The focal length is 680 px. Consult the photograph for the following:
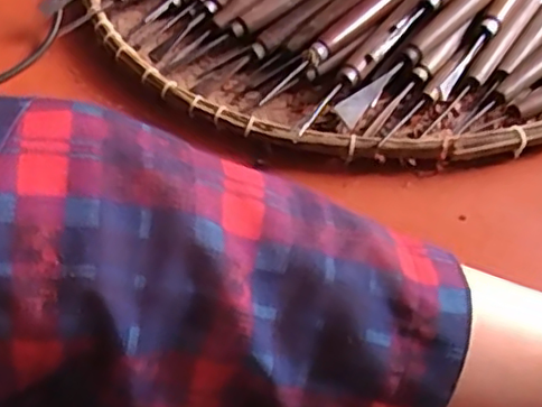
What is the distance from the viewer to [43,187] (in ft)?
0.900

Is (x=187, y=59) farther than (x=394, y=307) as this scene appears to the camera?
Yes

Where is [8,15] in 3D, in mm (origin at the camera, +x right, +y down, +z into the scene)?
(-255, -181, 651)

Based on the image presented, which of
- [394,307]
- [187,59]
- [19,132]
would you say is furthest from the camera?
[187,59]

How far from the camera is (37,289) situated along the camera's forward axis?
0.267 m

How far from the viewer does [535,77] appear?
1.862 ft

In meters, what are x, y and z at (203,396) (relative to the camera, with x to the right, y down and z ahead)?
(-0.031, 0.088, 0.301)

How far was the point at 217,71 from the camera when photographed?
0.588m

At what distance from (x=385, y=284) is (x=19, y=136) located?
0.175m

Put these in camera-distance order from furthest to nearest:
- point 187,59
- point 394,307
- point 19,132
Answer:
point 187,59 > point 394,307 > point 19,132

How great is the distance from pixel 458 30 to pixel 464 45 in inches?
0.48

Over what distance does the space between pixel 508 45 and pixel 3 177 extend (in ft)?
1.484

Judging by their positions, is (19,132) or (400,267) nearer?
(19,132)

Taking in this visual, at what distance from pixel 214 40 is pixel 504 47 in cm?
23.3

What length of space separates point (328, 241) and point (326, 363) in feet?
0.183

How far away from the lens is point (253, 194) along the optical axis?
1.015 feet

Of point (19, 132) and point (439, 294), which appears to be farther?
point (439, 294)

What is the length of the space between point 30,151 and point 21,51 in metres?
0.384

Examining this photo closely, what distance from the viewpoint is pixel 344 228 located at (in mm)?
322

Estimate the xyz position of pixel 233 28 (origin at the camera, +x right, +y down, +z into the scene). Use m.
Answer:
(-0.035, -0.145, 0.590)

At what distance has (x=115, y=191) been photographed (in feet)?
0.926

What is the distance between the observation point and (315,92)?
0.569 meters

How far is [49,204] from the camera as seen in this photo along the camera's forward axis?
0.894 ft
